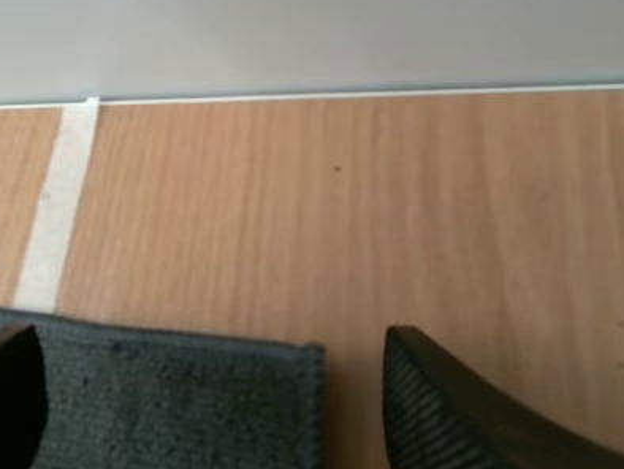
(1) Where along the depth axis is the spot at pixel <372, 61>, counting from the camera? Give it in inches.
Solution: ~5.2 inches
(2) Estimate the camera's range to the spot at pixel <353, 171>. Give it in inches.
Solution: ~5.3 inches
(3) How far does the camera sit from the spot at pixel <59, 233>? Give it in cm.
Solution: ~14.8 centimetres
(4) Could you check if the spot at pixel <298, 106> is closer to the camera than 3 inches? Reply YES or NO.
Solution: NO
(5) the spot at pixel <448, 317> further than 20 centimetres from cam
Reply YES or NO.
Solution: NO
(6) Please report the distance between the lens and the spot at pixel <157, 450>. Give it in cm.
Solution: ~12.8 centimetres
